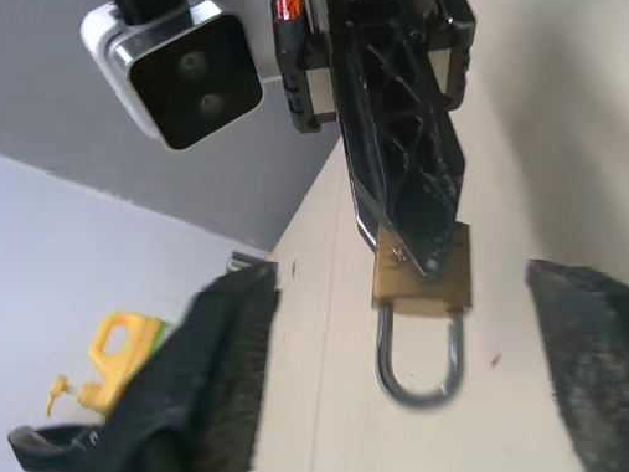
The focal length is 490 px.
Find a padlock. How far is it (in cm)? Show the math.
Position in the image: (403, 291)
Edge pixels: (379, 315), (463, 315)
Apparent span = 463 - 379 = 84 px
Actual span ≈ 2.0 cm
Distance = focal length * actual span / apparent span = 490 * 2.0 / 84 = 11.7 cm
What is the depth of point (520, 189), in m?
0.266
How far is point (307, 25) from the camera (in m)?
0.160
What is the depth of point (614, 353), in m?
0.070
